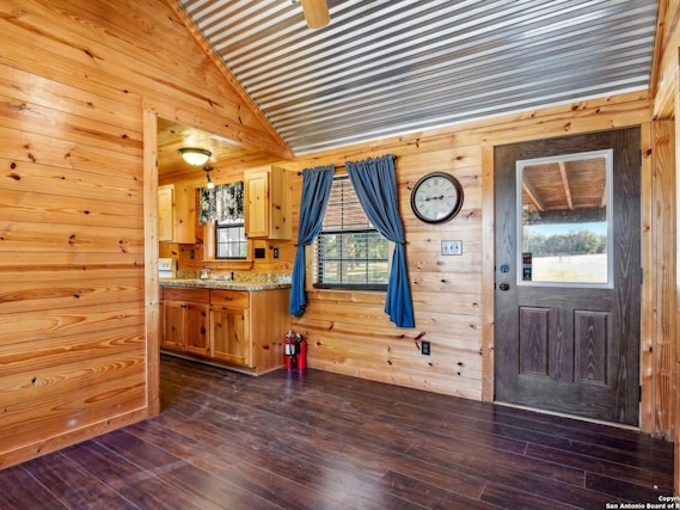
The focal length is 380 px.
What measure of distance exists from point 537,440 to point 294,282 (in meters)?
2.56

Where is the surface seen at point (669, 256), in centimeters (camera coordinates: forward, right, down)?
(257, 213, 1)

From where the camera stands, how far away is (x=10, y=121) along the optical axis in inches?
86.0

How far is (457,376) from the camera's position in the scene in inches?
133

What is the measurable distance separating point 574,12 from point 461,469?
2.76m

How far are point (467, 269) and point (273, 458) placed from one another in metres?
2.13

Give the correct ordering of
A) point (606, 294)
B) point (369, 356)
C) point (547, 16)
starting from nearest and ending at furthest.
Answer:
point (547, 16) < point (606, 294) < point (369, 356)

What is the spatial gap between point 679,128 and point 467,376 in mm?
2266

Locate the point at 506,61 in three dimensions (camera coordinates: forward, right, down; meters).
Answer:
(2.76, 1.17, -1.36)

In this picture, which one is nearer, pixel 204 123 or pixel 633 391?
pixel 633 391

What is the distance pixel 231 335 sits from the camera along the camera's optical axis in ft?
13.0

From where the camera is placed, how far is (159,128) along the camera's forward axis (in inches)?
135

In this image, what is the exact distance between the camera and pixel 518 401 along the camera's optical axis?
3138mm

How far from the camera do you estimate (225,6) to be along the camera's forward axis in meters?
2.88

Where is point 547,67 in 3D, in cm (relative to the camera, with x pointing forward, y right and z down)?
(273, 144, -131)

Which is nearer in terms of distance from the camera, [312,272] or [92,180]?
[92,180]

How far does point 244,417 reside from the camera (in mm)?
2868

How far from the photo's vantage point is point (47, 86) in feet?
7.67

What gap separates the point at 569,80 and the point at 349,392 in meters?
2.98

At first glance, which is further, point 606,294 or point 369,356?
point 369,356

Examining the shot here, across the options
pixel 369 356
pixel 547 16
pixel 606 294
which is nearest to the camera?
pixel 547 16

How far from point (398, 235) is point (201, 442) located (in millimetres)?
2309

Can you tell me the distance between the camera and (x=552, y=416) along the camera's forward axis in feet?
9.71
